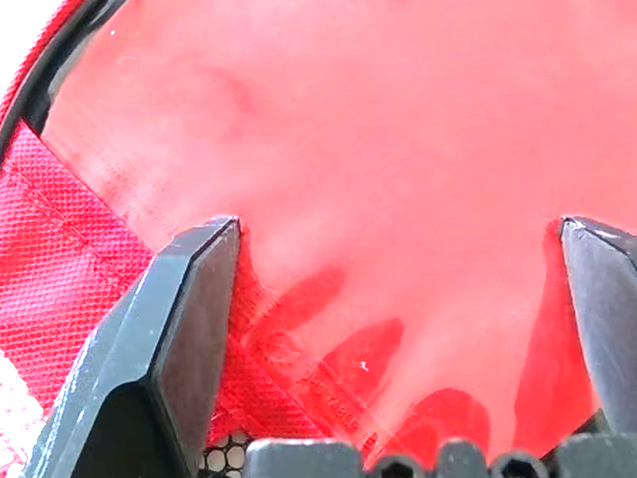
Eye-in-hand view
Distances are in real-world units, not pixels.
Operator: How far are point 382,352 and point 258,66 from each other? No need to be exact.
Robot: 8 centimetres
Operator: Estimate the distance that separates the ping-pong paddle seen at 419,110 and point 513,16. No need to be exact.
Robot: 3 centimetres
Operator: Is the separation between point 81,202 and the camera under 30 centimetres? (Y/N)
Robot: Y
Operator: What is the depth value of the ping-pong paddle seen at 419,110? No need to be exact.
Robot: 13 centimetres
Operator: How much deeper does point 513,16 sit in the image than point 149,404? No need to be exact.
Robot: 5 centimetres
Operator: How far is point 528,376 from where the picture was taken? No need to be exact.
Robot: 12 centimetres
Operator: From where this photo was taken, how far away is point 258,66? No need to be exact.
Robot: 14 centimetres
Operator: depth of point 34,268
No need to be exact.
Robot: 12 centimetres
